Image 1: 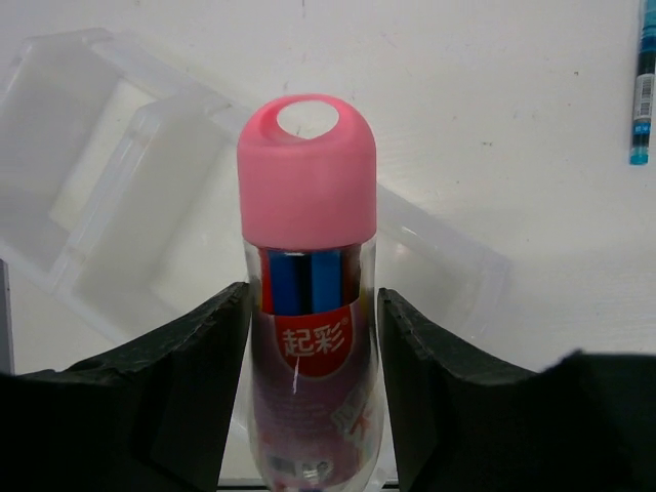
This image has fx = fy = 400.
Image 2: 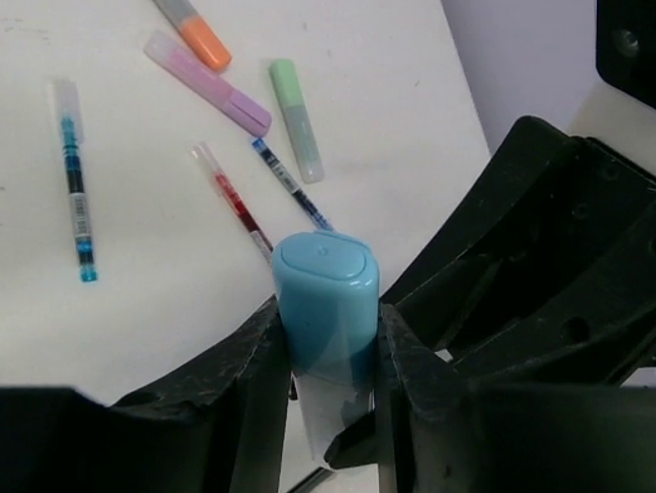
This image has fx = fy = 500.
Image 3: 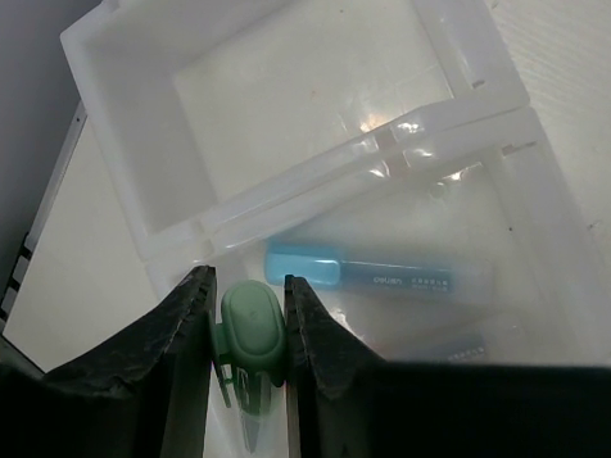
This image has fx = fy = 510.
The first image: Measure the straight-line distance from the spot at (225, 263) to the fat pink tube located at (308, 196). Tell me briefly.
~224 mm
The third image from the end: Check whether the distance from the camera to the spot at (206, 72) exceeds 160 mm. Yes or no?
yes
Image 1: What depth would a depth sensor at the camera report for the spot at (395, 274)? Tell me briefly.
Close to 296 mm.
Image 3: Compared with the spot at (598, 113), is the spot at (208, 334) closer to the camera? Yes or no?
yes
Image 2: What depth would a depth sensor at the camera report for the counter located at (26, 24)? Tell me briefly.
Estimated at 344 mm.
